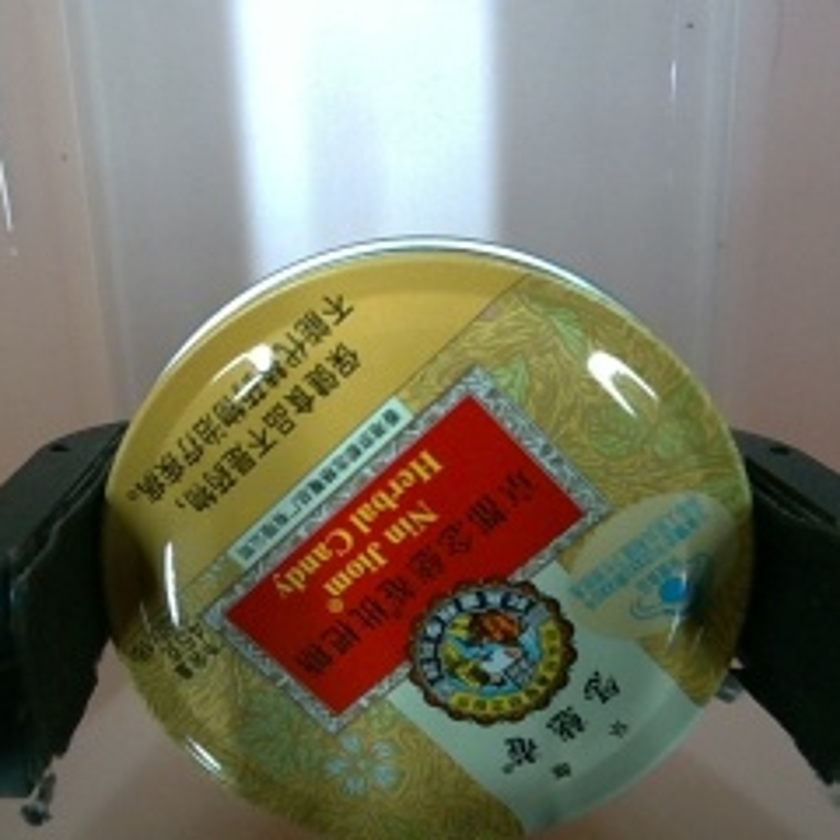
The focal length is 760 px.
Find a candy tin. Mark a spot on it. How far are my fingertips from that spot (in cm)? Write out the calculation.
Where the fingertips would meet: pixel (398, 463), depth ≈ 11.2 cm
Candy tin: pixel (428, 498), depth ≈ 7.1 cm
Forward = object depth - fingertip depth = 7.1 - 11.2 = -4.1 cm
Right of the fingertips ≈ 0.0 cm
Down from the fingertips ≈ 0.1 cm
Straight-line distance = sqrt(forward^2 + right^2 + down^2) = sqrt((-4.1)^2 + 0.0^2 + 0.1^2) = 4.1 cm
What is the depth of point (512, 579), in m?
0.073
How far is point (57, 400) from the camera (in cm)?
18.3
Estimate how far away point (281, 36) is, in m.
0.165
